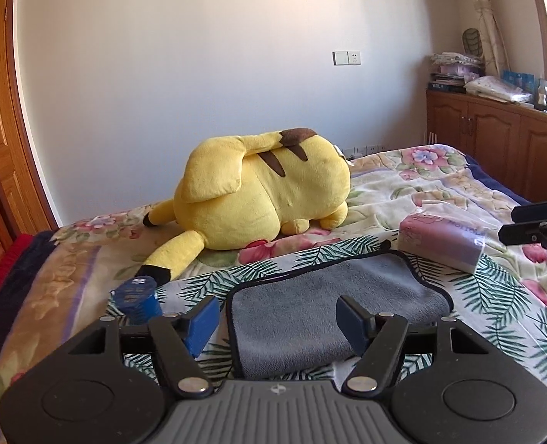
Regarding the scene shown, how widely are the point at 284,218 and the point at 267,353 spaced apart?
1.077ft

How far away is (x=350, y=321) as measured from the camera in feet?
0.361

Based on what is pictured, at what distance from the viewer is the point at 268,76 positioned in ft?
4.505

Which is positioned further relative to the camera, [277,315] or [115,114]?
[115,114]

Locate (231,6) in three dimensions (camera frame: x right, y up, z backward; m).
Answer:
(-0.221, 1.122, -1.160)

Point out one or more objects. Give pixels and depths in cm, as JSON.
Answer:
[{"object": "yellow Pikachu plush", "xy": [261, 195], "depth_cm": 55.4}, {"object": "blue cylinder", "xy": [138, 298], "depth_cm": 34.3}, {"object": "palm-leaf cloth", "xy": [508, 295], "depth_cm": 32.0}, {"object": "pink tissue pack", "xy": [442, 237], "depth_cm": 40.1}, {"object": "grey towel", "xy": [326, 298], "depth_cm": 38.1}]

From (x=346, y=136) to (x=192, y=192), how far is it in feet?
4.352

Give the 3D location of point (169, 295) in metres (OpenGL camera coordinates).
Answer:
(-0.169, -0.118, -0.433)

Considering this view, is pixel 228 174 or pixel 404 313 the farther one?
pixel 228 174

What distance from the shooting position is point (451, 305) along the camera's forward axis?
305 millimetres

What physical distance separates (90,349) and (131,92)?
154.0 centimetres

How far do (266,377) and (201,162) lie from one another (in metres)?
0.380

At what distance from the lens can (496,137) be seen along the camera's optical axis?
1091 millimetres

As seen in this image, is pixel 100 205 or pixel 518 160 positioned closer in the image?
pixel 518 160

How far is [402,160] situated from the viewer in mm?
876

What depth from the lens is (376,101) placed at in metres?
1.529

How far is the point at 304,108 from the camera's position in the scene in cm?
148.6

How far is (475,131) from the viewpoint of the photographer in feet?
4.037
